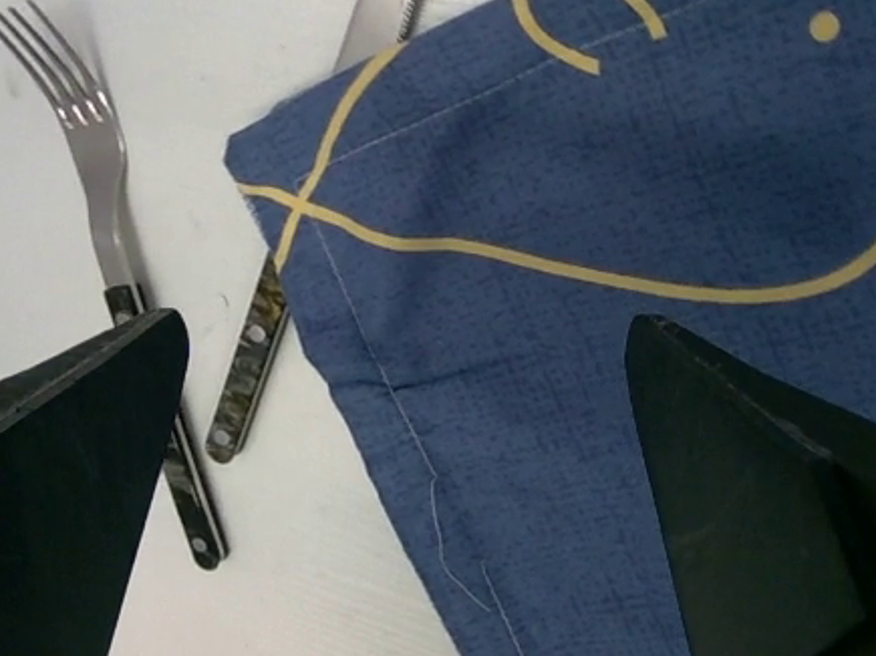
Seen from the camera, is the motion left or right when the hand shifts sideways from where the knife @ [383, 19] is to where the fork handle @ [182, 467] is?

Left.

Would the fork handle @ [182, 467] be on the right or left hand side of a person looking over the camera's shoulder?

Left.

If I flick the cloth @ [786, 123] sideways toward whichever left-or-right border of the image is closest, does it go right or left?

Right.

